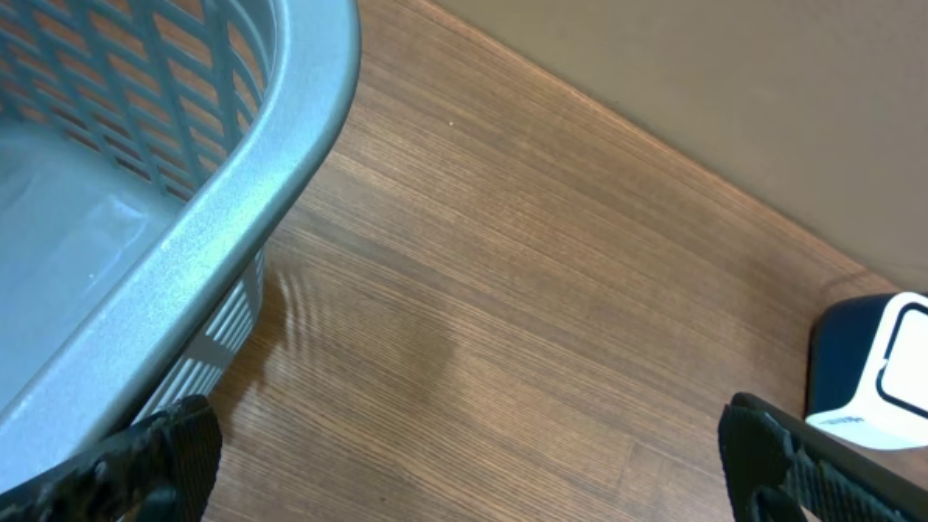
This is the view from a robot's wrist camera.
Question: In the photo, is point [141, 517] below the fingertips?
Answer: Yes.

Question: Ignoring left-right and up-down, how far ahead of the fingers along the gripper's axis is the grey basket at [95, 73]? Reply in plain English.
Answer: The forward distance from the fingertips along the gripper's pointing direction to the grey basket at [95, 73] is 0.184 metres.

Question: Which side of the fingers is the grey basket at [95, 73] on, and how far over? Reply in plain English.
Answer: Laterally, the grey basket at [95, 73] lies away from the gripper tips by 0.184 metres left.

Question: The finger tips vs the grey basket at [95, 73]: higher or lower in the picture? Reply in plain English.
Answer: The finger tips are lower in the picture.

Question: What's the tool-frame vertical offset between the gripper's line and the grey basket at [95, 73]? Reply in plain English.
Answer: Looking through the wrist camera, the vertical separation between the gripper's forward line and the grey basket at [95, 73] is 0.040 metres up.

